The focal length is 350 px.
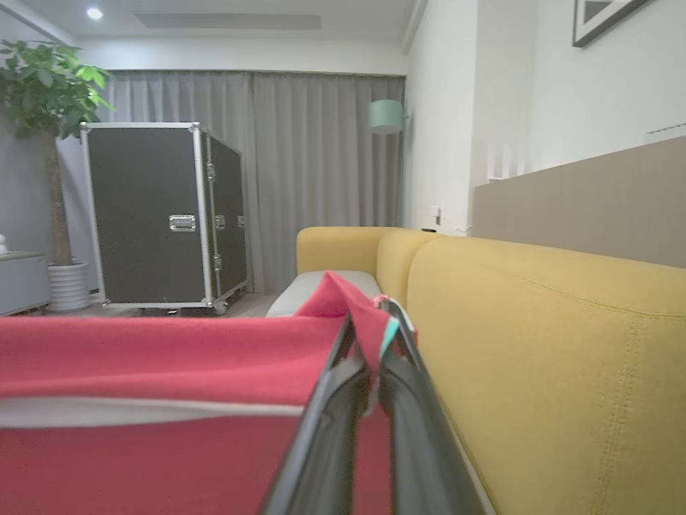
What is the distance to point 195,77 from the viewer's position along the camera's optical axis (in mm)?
3402

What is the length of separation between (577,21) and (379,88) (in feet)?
7.76

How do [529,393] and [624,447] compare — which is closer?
[624,447]

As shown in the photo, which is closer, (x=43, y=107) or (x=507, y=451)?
(x=507, y=451)

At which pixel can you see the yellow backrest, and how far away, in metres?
[593,344], 0.357 metres

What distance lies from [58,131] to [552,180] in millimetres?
3316

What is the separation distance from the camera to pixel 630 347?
326 millimetres

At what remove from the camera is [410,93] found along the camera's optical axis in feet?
10.13

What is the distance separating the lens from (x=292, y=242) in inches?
137.81

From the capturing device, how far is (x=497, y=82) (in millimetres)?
1531

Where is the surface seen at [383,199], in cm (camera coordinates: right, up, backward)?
(39.5, 56.1, -345.7)

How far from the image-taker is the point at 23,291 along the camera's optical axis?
7.578 feet

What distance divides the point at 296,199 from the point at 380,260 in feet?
4.92

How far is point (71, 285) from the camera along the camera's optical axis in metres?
2.76

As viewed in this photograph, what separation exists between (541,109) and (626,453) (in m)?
1.53

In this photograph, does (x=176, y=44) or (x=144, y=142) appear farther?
(x=176, y=44)

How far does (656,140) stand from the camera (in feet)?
2.19

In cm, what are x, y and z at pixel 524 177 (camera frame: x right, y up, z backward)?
(58.9, 25.9, -111.9)
